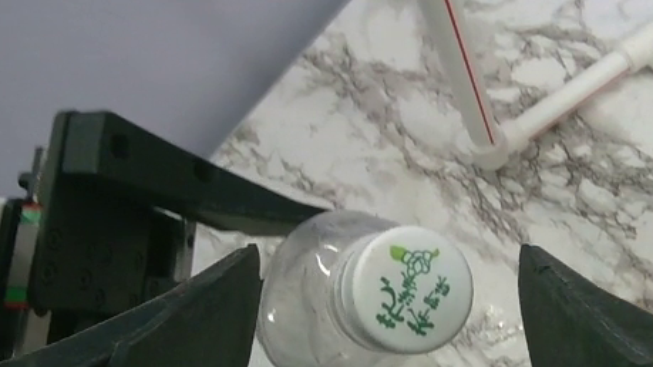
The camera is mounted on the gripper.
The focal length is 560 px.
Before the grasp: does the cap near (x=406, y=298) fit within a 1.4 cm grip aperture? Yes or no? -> No
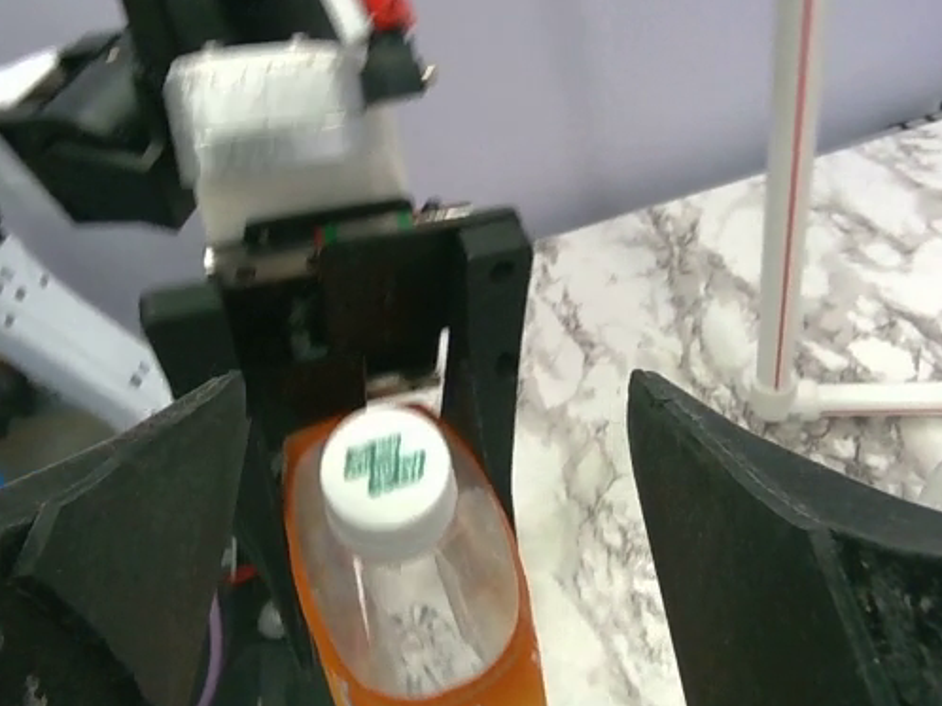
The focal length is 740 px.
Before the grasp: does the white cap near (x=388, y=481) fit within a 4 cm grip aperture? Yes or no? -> Yes
